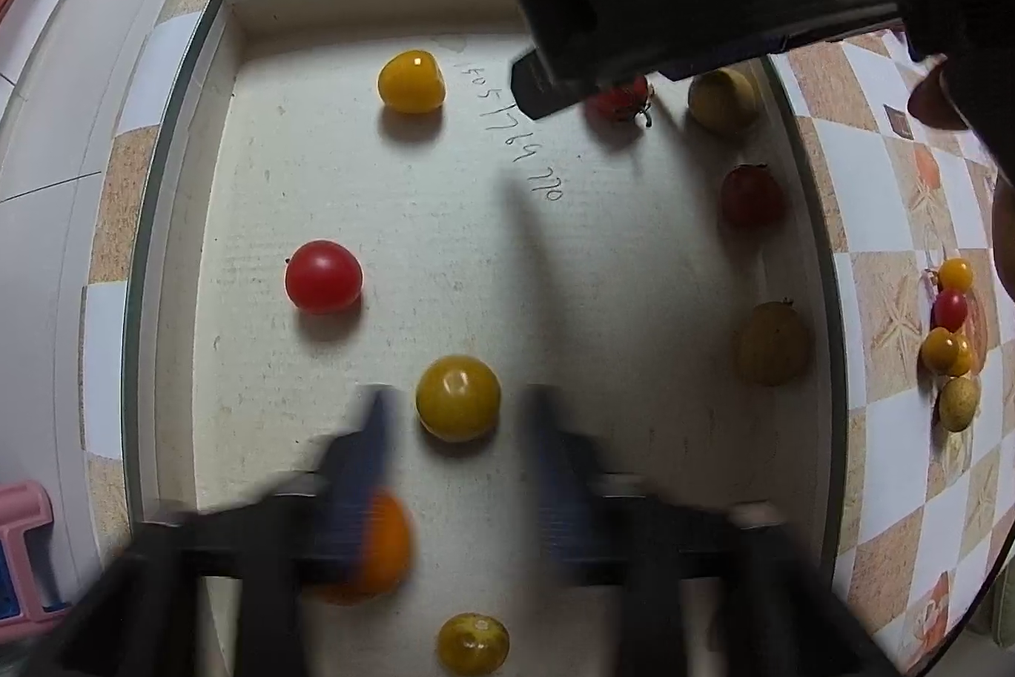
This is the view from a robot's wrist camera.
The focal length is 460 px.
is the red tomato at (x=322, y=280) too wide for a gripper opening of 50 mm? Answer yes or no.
No

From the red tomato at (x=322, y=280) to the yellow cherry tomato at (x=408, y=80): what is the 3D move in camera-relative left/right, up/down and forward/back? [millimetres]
Right 21 mm, up 63 mm and forward 14 mm

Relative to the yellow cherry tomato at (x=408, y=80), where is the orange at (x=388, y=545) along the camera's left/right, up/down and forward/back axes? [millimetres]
Left 2 mm, down 129 mm and back 34 mm

